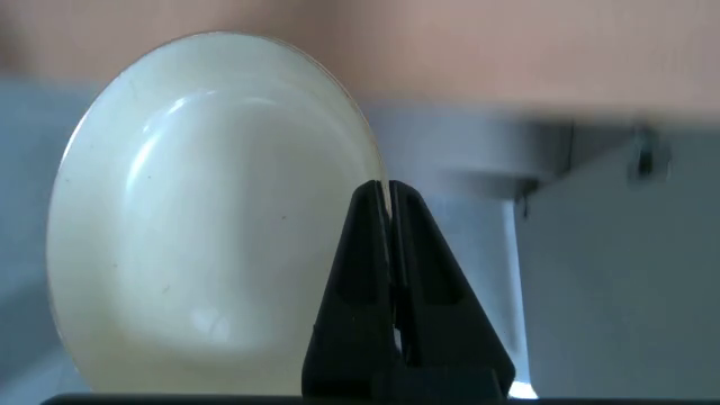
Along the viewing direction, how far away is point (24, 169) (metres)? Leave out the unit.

0.61

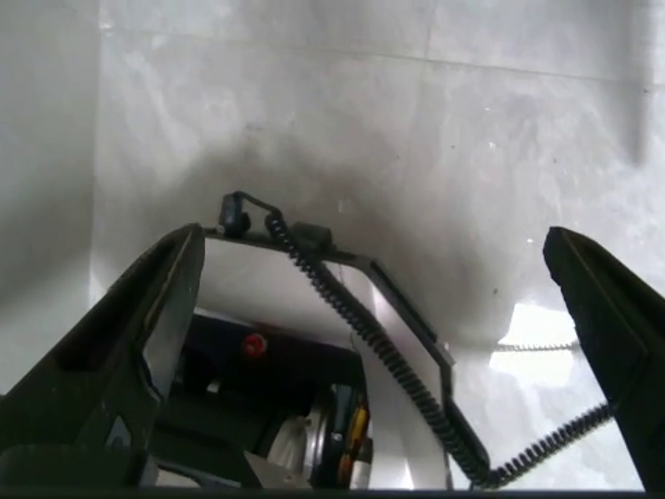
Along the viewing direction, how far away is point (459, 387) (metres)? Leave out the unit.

0.74

